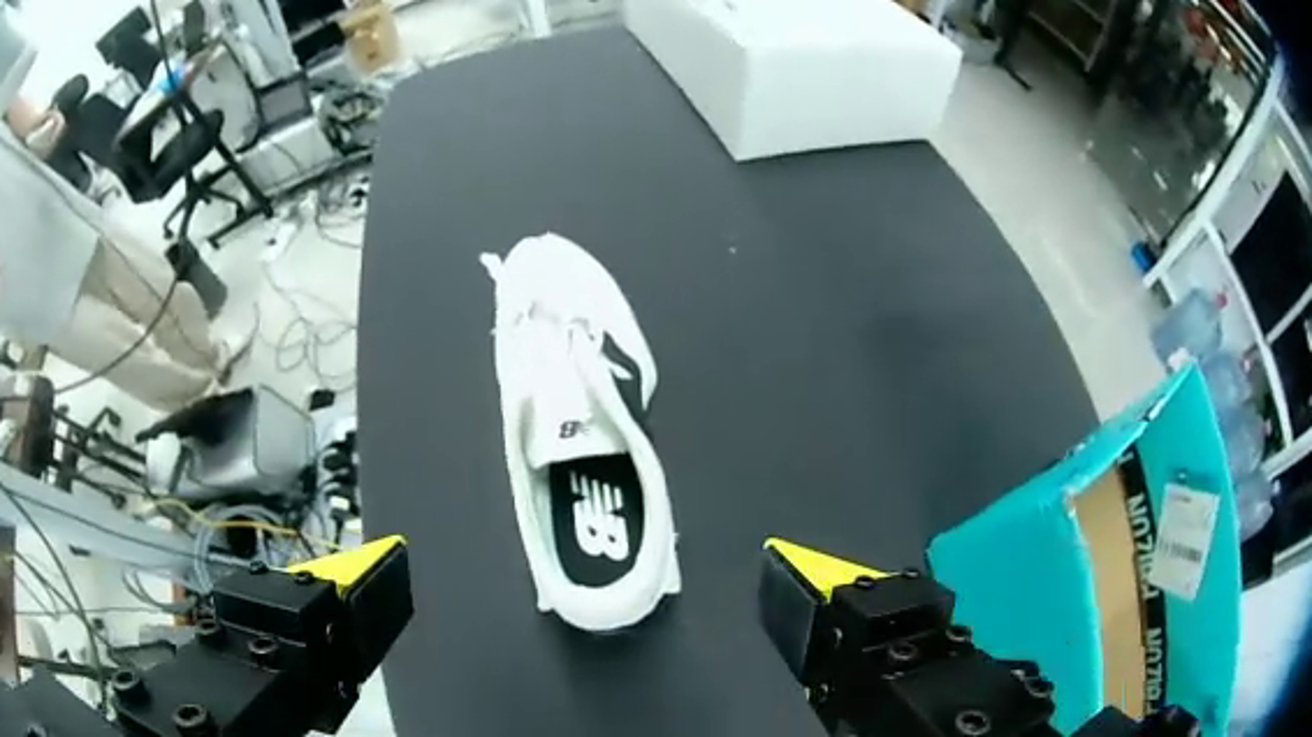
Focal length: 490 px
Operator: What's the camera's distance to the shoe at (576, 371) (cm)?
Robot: 28.9
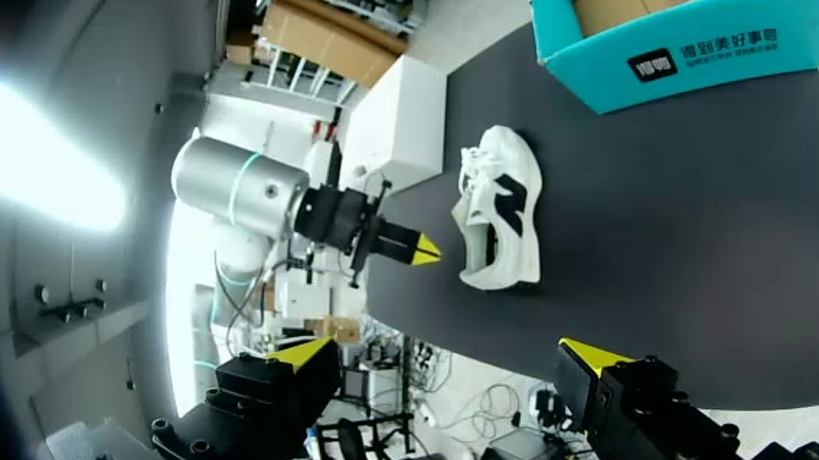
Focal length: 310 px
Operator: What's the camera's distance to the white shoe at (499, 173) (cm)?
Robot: 47.9
